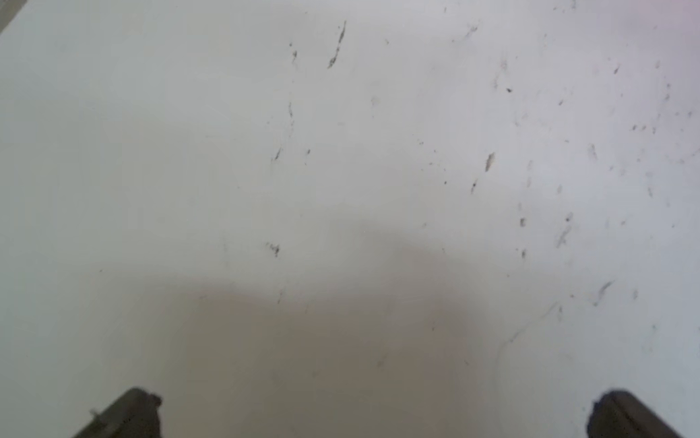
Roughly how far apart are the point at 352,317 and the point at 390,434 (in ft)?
0.105

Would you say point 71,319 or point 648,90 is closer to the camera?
point 71,319

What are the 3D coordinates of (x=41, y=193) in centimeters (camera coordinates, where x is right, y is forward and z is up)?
(-10.7, 16.4, 0.9)

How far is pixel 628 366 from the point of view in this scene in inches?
5.52

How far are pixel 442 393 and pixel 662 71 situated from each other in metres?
0.156

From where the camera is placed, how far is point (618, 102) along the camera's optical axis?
0.570 ft

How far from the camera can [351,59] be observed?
18.3 centimetres

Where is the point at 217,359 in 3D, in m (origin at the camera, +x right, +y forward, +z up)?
(-0.039, 0.143, -0.038)

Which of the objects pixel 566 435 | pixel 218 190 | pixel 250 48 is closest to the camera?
pixel 566 435

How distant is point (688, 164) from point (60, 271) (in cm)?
22.5

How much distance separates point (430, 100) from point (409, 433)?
0.109 m

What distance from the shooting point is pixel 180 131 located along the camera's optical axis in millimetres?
172

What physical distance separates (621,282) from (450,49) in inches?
4.16

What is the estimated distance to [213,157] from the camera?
16.8 cm

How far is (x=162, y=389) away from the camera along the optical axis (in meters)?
0.141

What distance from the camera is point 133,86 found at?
0.591ft

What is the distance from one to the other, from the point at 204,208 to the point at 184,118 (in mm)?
37

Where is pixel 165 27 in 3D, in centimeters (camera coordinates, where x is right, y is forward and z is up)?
(-7.9, 19.1, 7.8)

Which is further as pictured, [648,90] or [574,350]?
[648,90]

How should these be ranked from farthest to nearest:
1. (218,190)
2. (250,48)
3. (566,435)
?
1. (250,48)
2. (218,190)
3. (566,435)

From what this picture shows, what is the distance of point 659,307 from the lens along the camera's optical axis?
0.146 metres

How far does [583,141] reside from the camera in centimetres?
16.8
